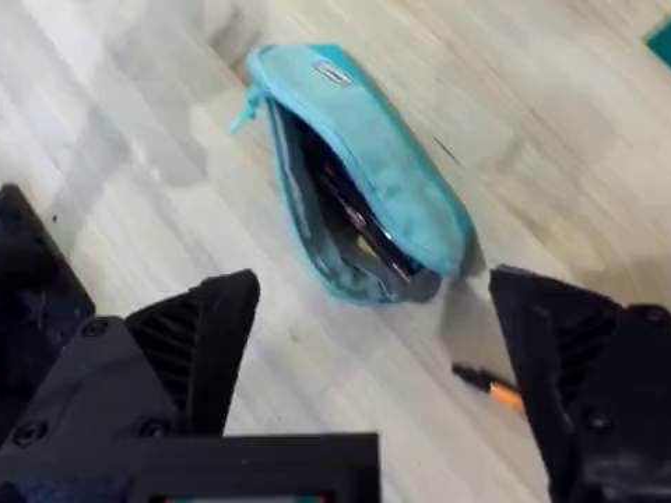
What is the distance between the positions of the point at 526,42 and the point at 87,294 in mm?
503

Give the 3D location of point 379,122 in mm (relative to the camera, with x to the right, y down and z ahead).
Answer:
(32, -95, 371)

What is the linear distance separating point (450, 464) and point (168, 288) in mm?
317

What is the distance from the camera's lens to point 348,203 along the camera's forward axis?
391 mm

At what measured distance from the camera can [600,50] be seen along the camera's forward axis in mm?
353

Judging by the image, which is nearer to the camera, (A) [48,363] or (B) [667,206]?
(B) [667,206]

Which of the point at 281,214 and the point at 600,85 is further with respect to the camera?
the point at 281,214

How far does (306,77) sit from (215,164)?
161 mm

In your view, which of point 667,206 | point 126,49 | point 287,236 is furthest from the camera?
point 126,49

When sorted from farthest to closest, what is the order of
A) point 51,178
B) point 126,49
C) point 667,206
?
point 51,178, point 126,49, point 667,206

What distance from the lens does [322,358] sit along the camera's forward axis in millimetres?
453

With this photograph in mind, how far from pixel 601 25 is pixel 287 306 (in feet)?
1.105

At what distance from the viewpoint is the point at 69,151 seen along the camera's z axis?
594 millimetres

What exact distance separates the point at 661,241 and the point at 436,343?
0.178 metres

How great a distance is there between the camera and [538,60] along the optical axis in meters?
0.372

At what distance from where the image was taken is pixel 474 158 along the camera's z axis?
393 mm

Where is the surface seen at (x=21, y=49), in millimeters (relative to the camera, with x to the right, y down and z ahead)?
(-373, -241, 632)

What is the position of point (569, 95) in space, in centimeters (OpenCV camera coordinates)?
(17.1, -11.4, 36.2)

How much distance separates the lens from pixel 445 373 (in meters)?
0.404

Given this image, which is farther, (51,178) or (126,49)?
(51,178)

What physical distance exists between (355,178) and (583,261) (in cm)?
17.6

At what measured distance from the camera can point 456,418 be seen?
0.400 metres

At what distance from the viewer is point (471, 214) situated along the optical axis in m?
0.394
